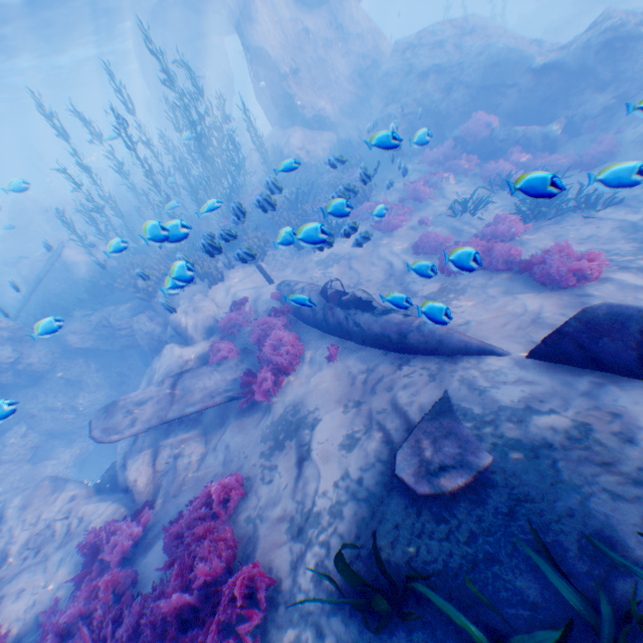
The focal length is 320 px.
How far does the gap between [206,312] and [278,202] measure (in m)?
8.13

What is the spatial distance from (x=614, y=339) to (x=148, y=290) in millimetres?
14413

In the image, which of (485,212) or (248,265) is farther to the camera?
(248,265)

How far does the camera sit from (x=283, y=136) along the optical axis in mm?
19109

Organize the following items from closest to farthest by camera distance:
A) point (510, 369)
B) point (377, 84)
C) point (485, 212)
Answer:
point (510, 369), point (485, 212), point (377, 84)

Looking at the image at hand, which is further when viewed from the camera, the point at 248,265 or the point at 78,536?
the point at 248,265

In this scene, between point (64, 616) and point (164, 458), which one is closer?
point (64, 616)

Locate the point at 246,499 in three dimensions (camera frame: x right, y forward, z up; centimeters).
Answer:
(-125, 538, -299)

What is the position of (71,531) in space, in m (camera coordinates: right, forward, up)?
(-5.84, 7.52, -4.92)

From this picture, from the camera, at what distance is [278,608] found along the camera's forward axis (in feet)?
12.0

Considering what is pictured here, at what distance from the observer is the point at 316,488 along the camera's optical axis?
15.5ft

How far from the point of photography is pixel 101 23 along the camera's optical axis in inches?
964

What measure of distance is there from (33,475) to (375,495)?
15.6 m

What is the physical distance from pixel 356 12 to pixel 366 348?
22.4m

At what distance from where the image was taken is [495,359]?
5.07 m

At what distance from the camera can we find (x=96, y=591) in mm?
5188

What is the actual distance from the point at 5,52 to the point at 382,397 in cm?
3588

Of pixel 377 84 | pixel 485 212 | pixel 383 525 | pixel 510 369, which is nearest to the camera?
pixel 383 525

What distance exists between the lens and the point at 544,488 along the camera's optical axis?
329cm

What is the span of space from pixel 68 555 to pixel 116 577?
252 cm

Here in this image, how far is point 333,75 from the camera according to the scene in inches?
766

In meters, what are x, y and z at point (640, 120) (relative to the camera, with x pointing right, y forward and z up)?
(10.95, 11.03, 6.91)

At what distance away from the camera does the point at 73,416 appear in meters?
14.4
